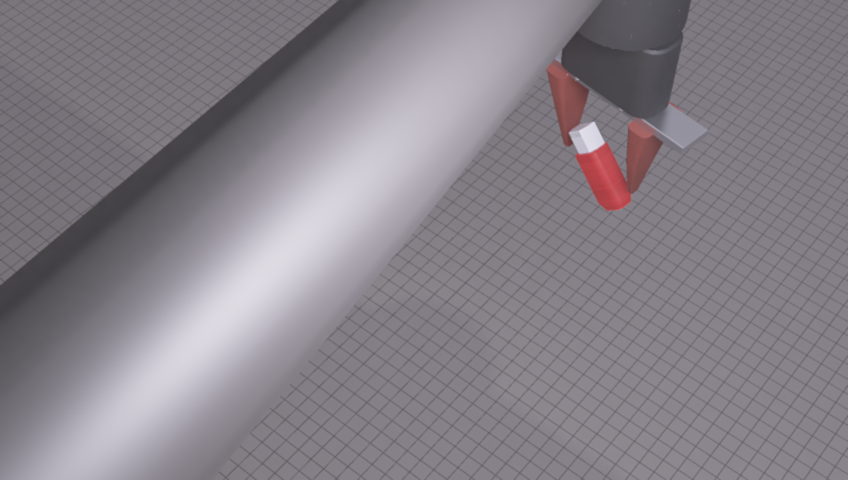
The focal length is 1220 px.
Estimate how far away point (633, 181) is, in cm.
72.9
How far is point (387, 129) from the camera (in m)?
0.324
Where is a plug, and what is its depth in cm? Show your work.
Location: (600, 167)
Edge pixels: (579, 125), (620, 208)
Size in the image = √((620 − 579)² + (208 − 125)²) = 93 px
Real size ≈ 5.8 cm
Distance from the camera = focal length × real size / size in the image = 1220 × 5.8 / 93 = 76.1 cm
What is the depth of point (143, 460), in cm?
24.4
